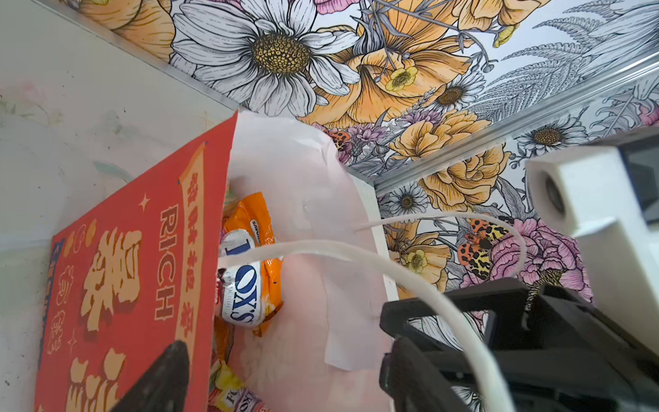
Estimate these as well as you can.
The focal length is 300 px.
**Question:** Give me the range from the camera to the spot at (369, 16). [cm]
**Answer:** 48.5 cm

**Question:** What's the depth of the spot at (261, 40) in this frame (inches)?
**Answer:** 18.9 in

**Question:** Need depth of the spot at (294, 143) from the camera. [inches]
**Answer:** 9.4 in

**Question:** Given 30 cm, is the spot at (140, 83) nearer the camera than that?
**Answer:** No

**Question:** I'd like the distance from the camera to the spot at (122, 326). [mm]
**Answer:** 166 mm

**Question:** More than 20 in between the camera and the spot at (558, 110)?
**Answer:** Yes

